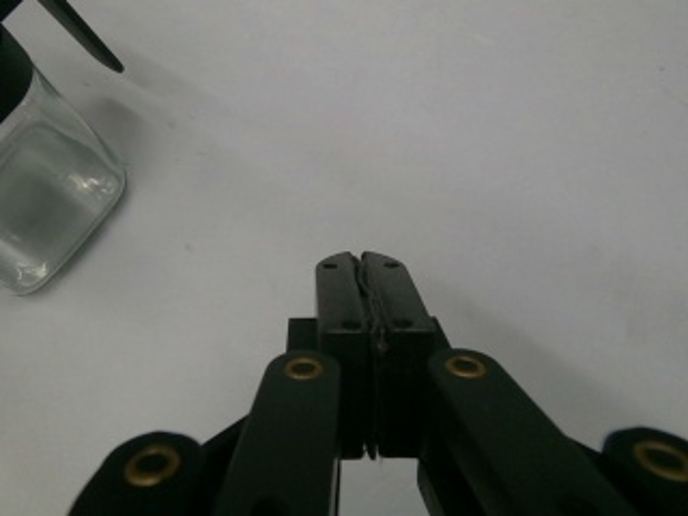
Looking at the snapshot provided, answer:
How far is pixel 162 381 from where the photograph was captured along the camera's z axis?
17.0 centimetres

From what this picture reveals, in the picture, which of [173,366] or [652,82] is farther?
[652,82]

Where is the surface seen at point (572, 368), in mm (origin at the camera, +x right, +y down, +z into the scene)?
(80, 39, 167)

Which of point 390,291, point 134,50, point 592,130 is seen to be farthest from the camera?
point 134,50

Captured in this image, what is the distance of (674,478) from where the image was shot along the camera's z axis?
0.174 feet

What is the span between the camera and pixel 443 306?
17.6 centimetres

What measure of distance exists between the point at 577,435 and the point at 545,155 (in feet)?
0.354

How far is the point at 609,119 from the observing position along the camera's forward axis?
7.92 inches

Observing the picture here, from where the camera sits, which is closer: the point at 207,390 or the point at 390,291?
the point at 390,291

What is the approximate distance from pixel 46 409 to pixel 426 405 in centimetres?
16.0

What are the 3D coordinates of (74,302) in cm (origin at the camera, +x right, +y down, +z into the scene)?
(-10.9, 1.8, 18.2)

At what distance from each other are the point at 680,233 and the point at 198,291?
0.185 m

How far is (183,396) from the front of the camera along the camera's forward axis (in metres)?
0.167

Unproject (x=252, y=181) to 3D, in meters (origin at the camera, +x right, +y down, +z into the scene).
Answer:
(-0.039, -0.033, 0.198)

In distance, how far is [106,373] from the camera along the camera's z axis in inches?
6.75

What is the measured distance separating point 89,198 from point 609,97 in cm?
22.4

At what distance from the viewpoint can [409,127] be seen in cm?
20.4

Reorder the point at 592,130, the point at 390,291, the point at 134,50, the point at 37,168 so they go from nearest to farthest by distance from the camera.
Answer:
the point at 390,291
the point at 37,168
the point at 592,130
the point at 134,50

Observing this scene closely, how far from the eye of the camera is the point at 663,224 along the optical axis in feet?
0.604

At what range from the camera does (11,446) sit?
0.535 ft

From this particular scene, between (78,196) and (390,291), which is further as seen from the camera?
(78,196)

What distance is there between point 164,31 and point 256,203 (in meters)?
0.112

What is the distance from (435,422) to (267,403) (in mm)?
25
